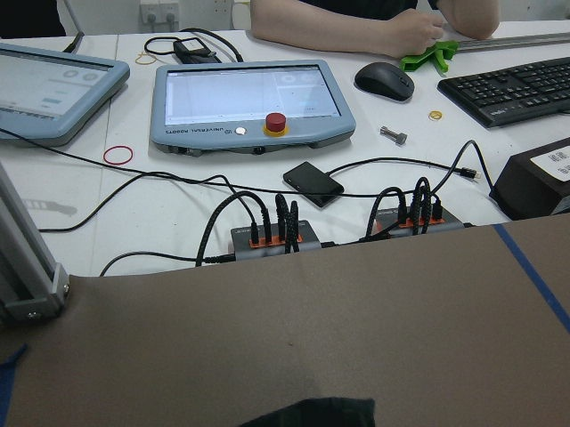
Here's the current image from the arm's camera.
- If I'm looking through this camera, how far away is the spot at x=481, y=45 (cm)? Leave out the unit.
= 89.3
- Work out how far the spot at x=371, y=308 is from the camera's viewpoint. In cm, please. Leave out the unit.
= 31.7
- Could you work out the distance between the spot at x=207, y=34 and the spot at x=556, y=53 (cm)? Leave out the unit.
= 76.1
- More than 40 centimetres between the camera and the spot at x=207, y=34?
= Yes.
